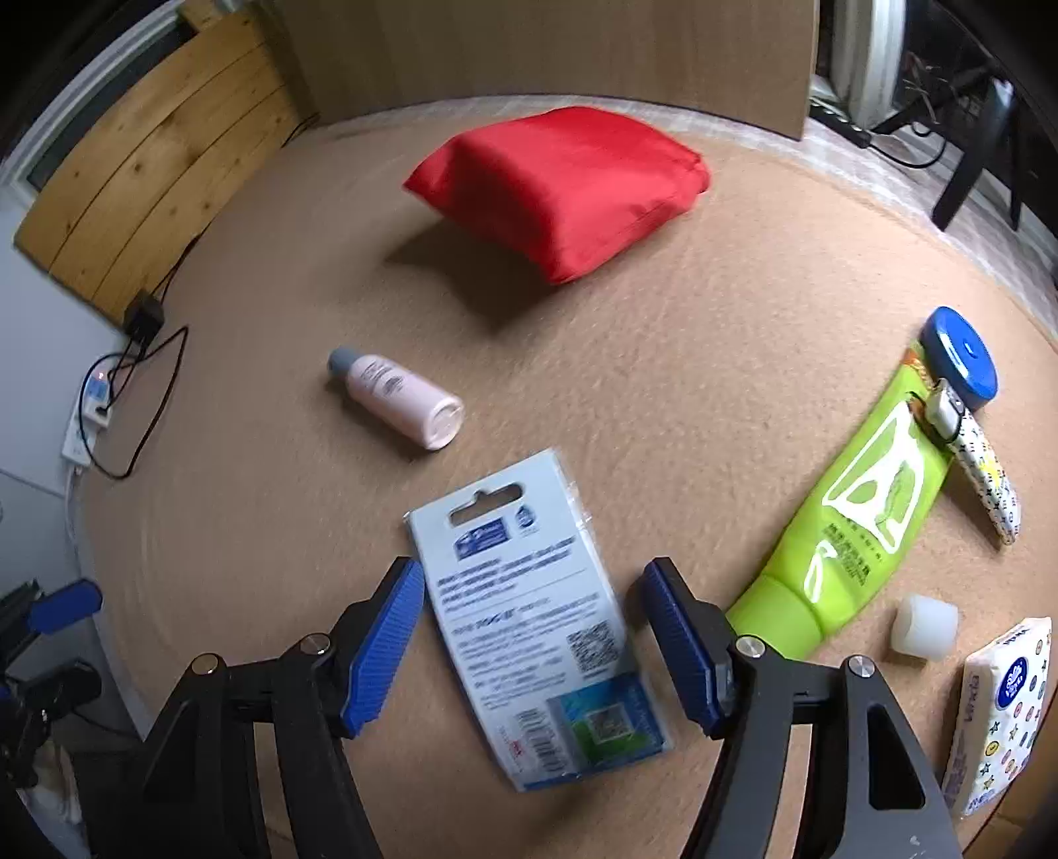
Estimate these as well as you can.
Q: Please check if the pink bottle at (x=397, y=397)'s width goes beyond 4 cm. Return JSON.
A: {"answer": false}
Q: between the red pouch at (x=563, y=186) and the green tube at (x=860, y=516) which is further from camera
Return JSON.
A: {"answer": "red pouch"}
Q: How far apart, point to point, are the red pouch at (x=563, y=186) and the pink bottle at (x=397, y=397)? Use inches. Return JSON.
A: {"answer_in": 3.9}
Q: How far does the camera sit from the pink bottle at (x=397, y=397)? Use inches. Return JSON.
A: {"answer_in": 5.6}
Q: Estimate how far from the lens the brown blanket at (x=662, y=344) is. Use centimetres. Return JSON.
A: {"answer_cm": 14.5}
